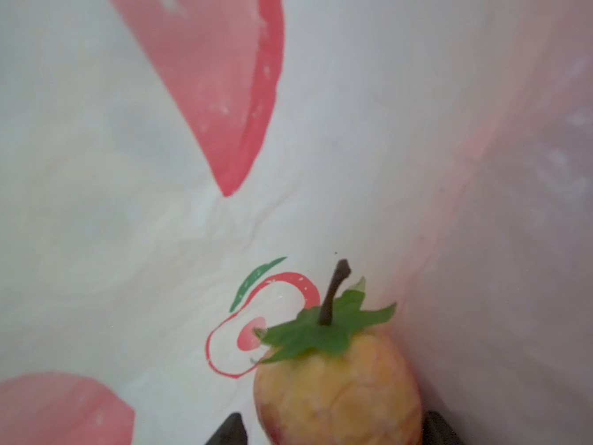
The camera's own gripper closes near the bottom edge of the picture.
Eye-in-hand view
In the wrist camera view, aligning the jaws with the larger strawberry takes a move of 0.2 cm right and 2.3 cm up.
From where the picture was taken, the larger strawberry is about 7.4 cm away.
